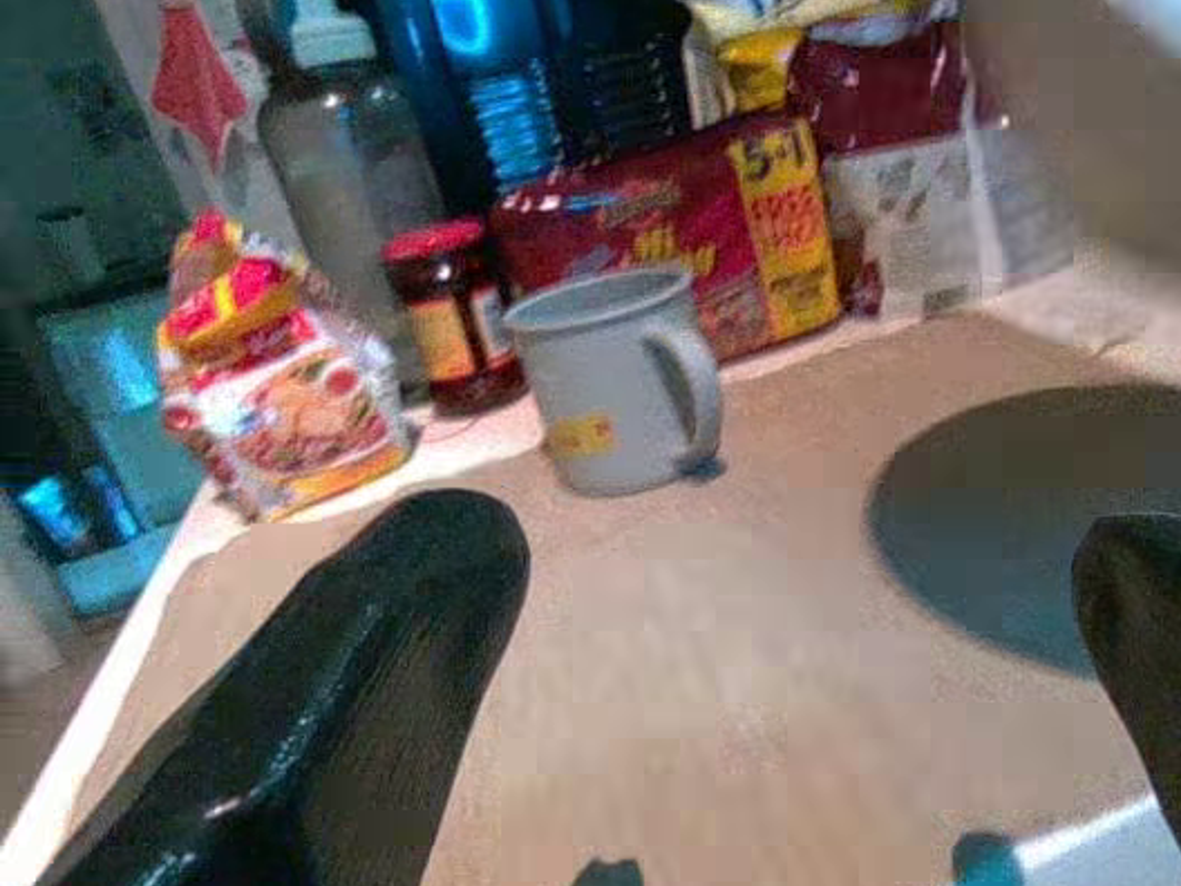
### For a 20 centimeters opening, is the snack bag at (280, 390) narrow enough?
yes

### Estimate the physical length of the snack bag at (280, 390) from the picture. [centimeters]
13.5

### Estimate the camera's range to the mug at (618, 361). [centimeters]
34.6

